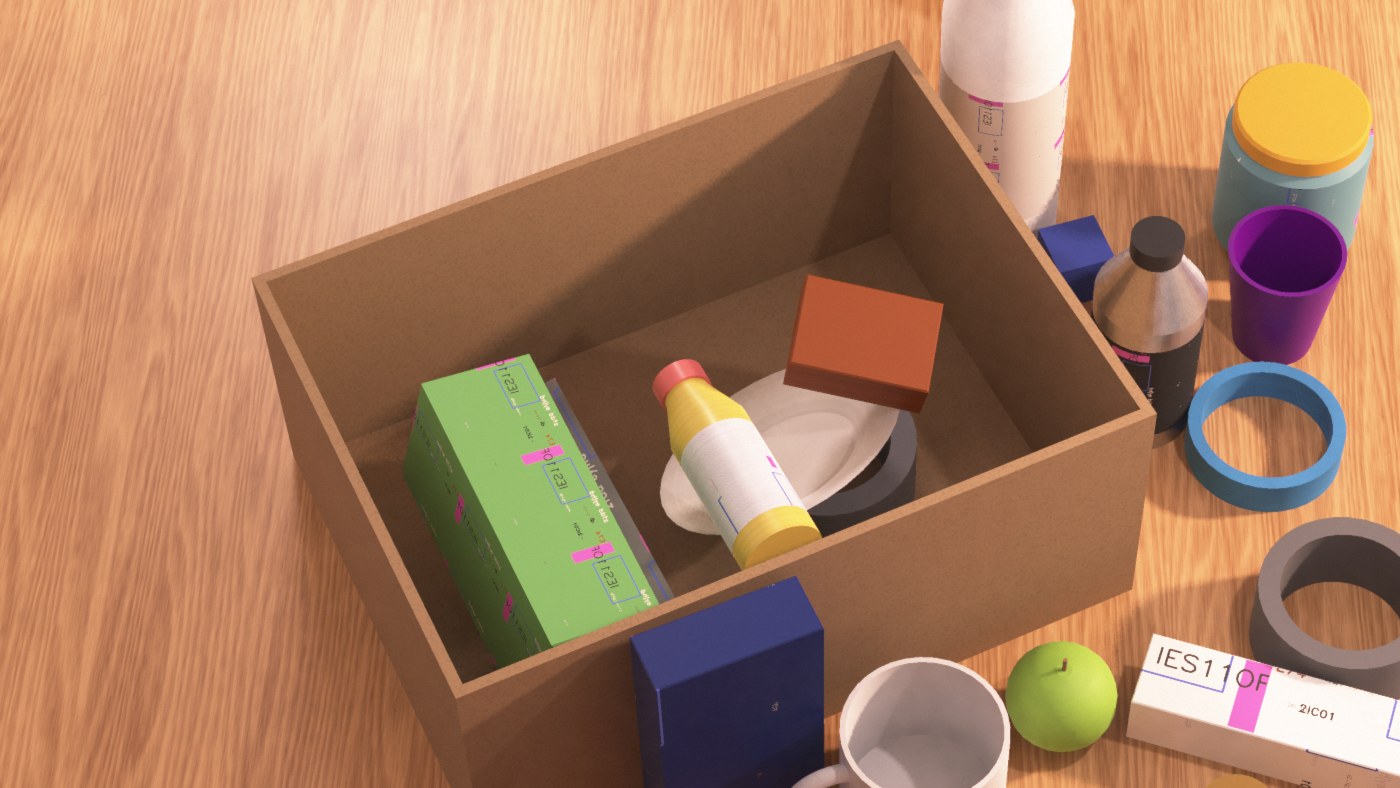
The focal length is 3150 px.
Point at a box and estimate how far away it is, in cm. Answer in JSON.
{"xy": [518, 512], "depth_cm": 164.7}
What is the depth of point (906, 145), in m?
1.866
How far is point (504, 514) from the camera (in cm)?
164.4
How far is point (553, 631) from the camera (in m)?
1.609
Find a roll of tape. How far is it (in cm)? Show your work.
Location: (1275, 387)
Edge pixels: (1187, 419), (1341, 453)
Size in the image = √((1341 - 1187)² + (453 - 419)²) = 158 px
True size ≈ 9.0 cm
Depth = focal length × true size / size in the image = 3150 × 9.0 / 158 = 179.4 cm
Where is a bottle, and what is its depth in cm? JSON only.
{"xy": [1155, 319], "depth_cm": 176.5}
